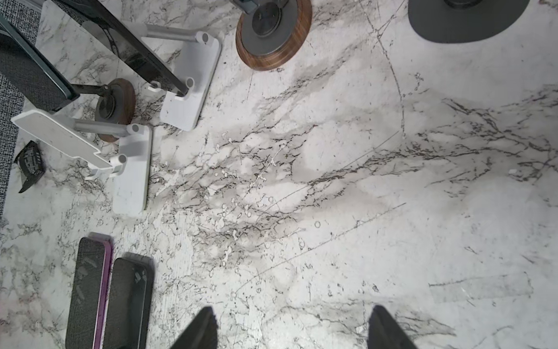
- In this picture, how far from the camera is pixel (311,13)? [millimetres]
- 271 mm
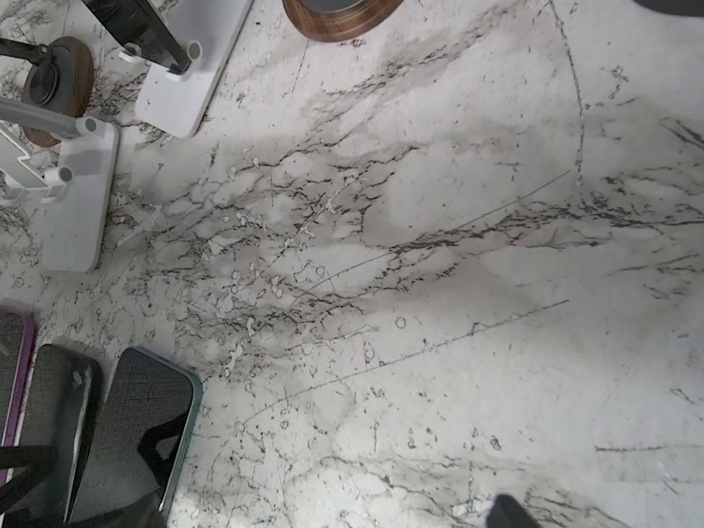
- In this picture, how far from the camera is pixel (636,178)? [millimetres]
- 200 mm
